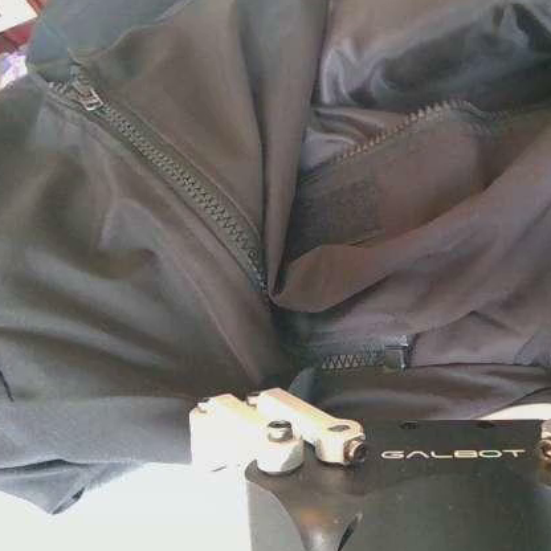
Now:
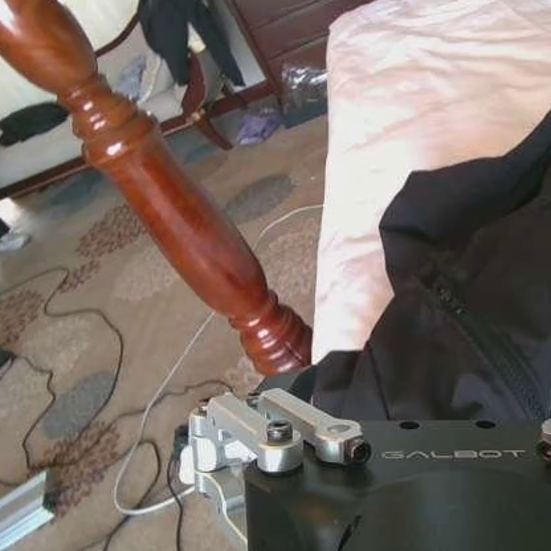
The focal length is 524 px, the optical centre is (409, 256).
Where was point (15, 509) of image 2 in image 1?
out of view
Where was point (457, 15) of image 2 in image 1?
out of view
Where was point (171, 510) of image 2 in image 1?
out of view
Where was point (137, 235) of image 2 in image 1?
out of view
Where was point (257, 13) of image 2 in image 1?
out of view
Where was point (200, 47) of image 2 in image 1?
out of view
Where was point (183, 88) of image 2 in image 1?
out of view
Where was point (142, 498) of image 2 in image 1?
out of view
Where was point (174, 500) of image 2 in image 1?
out of view
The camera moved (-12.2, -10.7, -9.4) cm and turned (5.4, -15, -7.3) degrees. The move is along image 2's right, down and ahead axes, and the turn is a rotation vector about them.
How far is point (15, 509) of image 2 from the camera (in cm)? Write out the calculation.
Match in image 1: out of view, so can't triangulate
Depth ≈ 132.6 cm
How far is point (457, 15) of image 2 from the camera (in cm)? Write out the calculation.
Match in image 1: out of view, so can't triangulate
Depth ≈ 123.3 cm
